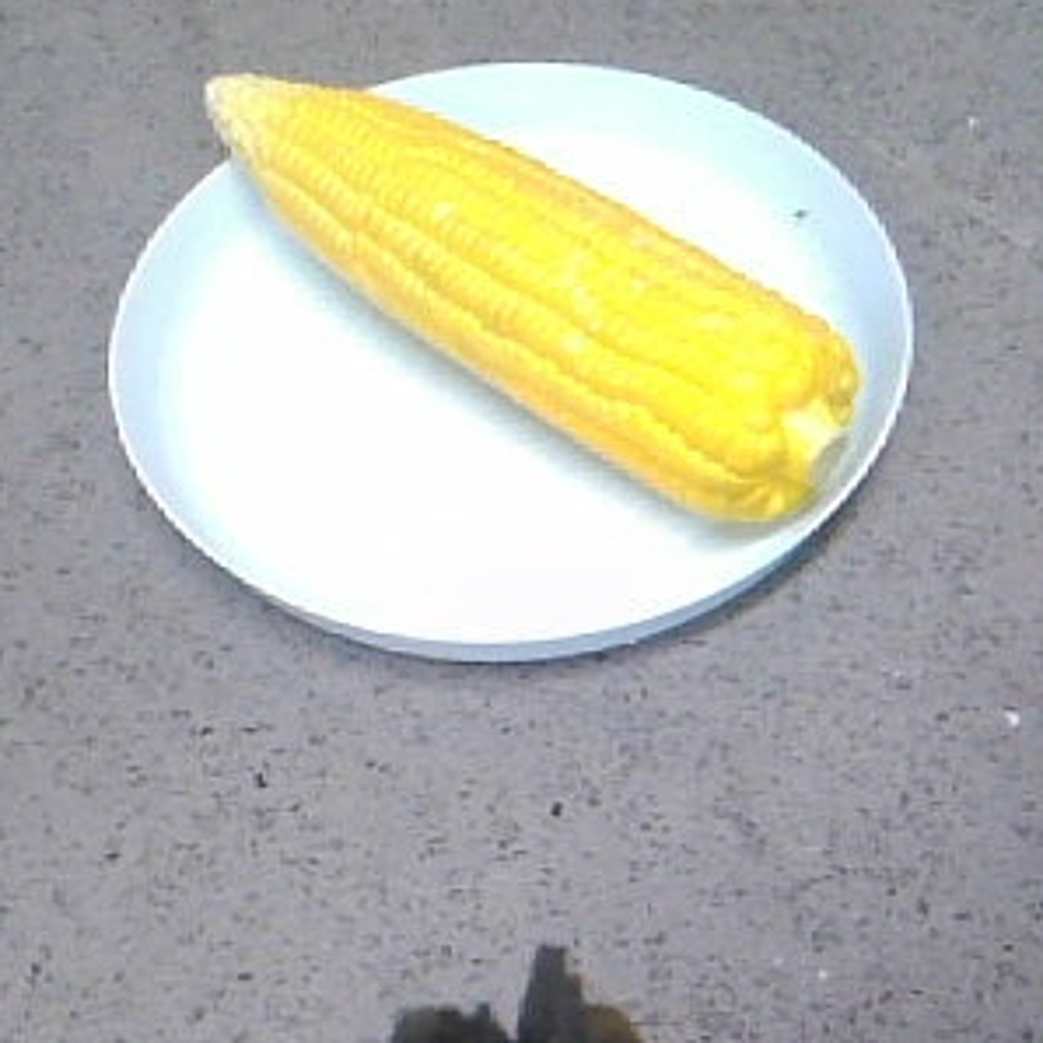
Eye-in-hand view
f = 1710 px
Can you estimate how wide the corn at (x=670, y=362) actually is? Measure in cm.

Approx. 4.6 cm

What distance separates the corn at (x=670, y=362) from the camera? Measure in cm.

Approx. 35.0 cm

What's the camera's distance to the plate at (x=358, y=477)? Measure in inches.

Approx. 15.4 in

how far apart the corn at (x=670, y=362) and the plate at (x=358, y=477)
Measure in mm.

Approx. 81 mm

